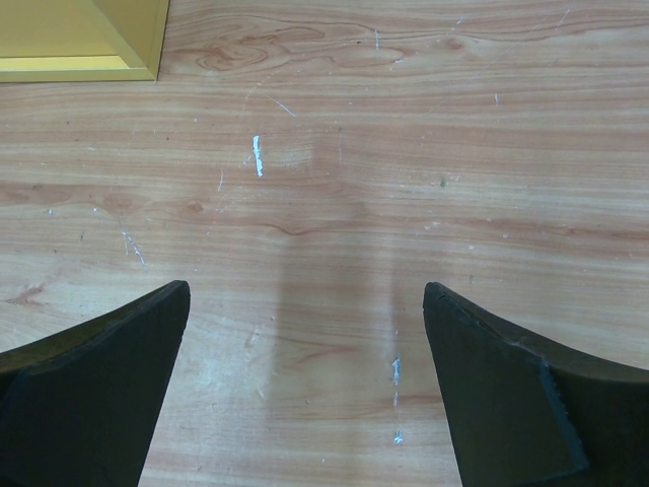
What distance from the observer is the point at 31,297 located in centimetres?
22.9

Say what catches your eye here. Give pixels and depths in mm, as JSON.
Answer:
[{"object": "wooden table", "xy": [335, 203], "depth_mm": 223}]

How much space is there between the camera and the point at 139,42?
23.0 cm

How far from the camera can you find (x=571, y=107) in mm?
221

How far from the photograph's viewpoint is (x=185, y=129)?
242 mm

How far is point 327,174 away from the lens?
22.7 cm

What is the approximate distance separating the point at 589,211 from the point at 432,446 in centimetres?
14.7

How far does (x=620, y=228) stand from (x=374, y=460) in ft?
0.570

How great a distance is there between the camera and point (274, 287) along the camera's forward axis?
21.6 cm

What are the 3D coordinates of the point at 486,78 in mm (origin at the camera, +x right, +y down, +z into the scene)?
(97, -95, 230)

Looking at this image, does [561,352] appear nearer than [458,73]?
Yes

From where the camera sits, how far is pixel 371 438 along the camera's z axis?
0.195 meters

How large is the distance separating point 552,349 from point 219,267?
0.174 meters

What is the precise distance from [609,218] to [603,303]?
0.149 feet

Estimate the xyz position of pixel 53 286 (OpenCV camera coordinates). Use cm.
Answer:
(-15.8, 2.7, 22.9)

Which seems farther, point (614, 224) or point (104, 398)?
point (614, 224)

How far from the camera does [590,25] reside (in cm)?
23.0

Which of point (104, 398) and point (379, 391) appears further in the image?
point (379, 391)
